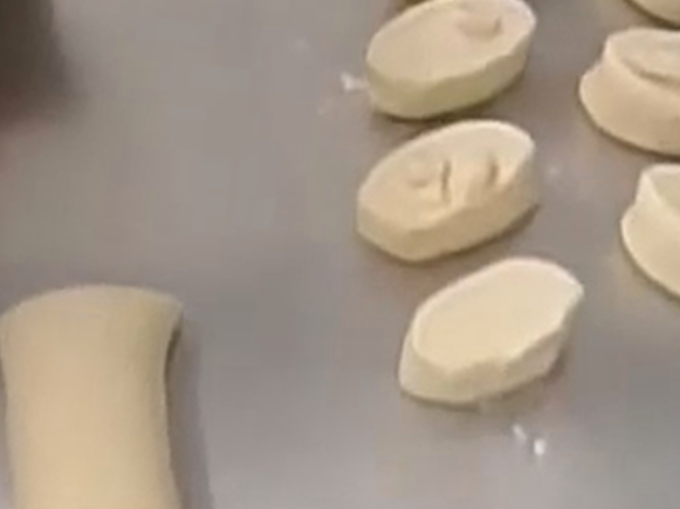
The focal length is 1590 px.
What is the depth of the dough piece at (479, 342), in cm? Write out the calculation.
Opposite edges: (398, 375), (583, 294)
Actual size ≈ 7.2 cm
Apparent size = √((583 − 398)² + (375 − 294)²) = 202 px
Distance = focal length × actual size / apparent size = 1590 × 7.2 / 202 = 56.7 cm
